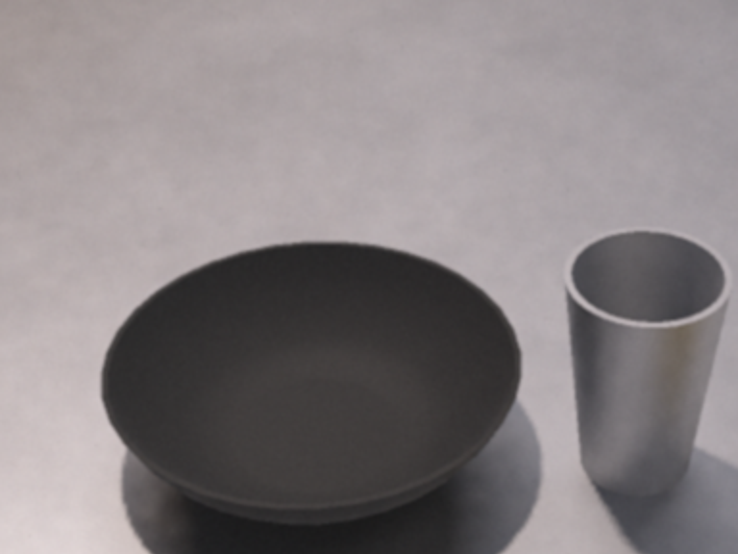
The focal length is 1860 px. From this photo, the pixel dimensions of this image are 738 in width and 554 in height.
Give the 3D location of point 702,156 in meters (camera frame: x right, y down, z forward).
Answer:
(0.189, -0.068, 1.051)

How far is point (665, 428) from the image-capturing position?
0.802m

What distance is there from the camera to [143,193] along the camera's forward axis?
3.410 ft

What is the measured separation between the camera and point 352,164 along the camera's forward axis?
1.056 m

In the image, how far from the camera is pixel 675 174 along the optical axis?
103.8 centimetres

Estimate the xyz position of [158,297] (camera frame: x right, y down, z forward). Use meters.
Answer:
(-0.100, 0.010, 0.886)

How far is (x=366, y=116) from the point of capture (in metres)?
1.097

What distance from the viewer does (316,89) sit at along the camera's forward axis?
112.3 centimetres

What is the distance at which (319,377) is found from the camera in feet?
2.949

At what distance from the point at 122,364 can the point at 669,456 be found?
0.252 m

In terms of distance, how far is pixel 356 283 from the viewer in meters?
0.915

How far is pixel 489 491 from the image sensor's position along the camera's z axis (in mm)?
837

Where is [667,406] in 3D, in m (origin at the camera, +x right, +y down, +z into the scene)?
(0.128, 0.055, 0.793)
